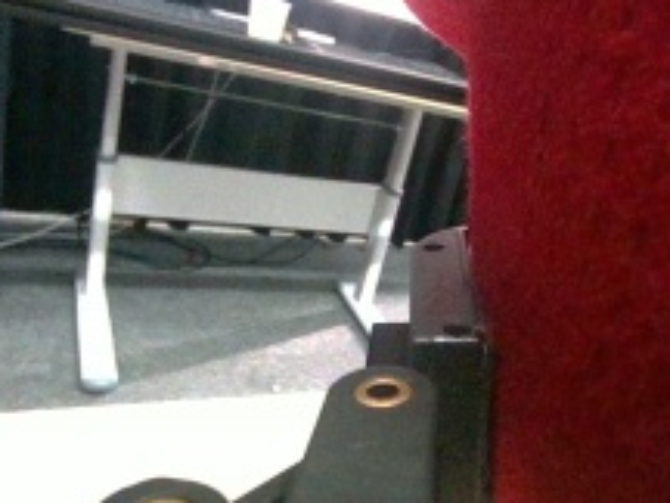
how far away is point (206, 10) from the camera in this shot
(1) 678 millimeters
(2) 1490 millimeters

(2)

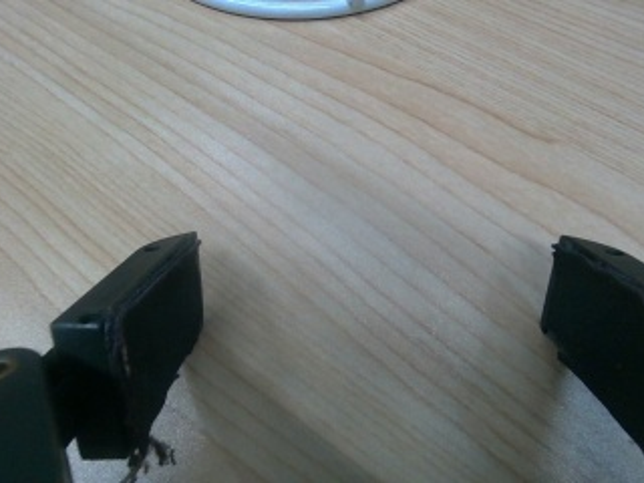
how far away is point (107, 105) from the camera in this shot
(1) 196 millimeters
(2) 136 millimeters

(2)

